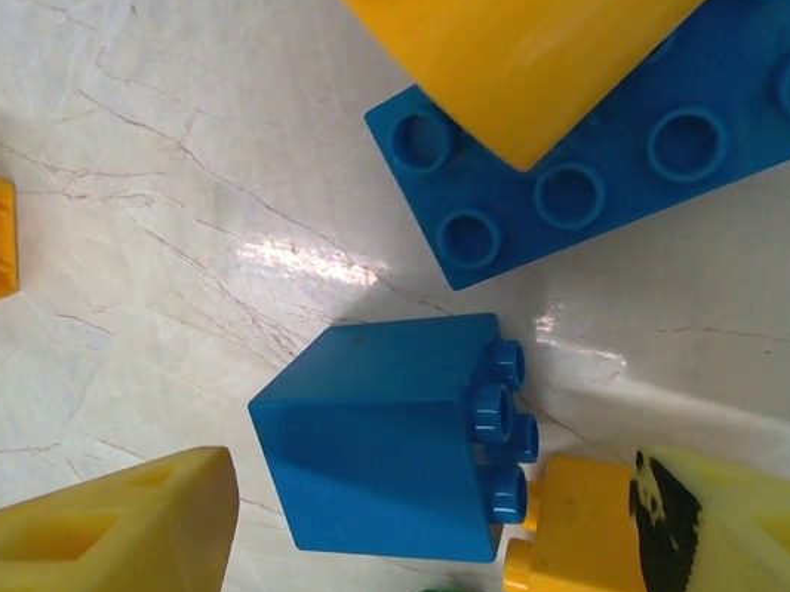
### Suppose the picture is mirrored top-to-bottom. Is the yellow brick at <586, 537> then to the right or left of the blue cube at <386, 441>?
right

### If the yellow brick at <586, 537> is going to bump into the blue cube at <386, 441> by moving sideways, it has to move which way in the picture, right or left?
left

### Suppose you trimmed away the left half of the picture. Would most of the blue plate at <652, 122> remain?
yes

